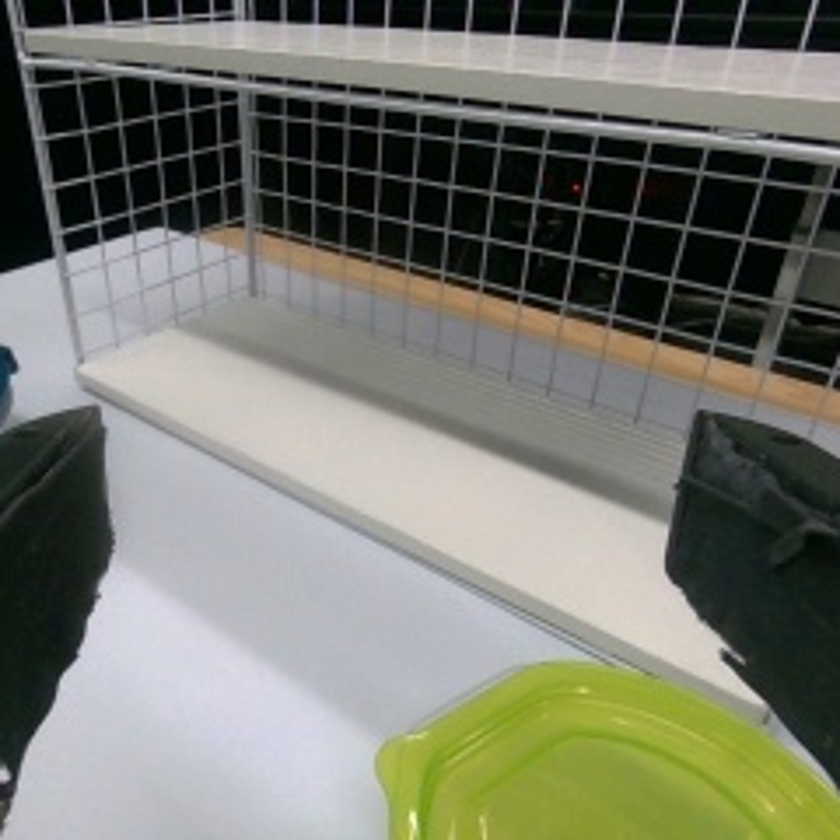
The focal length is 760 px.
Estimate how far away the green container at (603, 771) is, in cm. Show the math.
Actual size: about 9.8 cm
Edge pixels: (379, 750), (789, 750)
Apparent size = 789 - 379 = 410 px
Distance = focal length * actual size / apparent size = 760 * 9.8 / 410 = 18.2 cm
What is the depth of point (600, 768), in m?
0.186
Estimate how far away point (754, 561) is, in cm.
8.3
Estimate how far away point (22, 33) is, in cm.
37.6
